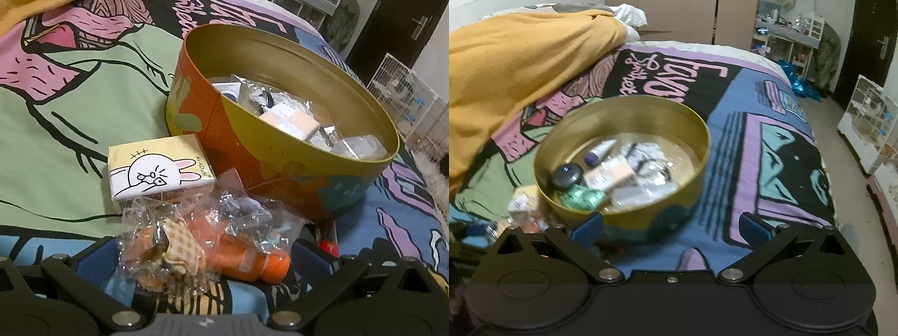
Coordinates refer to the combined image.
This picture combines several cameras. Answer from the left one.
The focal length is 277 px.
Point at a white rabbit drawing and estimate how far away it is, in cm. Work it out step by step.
Location: (155, 170)
Edge pixels: (110, 179), (189, 167)
Size in the image = √((189 − 110)² + (179 − 167)²) = 80 px
True size ≈ 5.8 cm
Depth = focal length × true size ÷ size in the image = 277 × 5.8 ÷ 80 = 20.1 cm
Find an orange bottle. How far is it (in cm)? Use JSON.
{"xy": [210, 245], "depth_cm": 18.0}
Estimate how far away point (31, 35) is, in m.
0.307
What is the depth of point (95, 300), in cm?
6.7
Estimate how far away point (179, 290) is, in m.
0.154
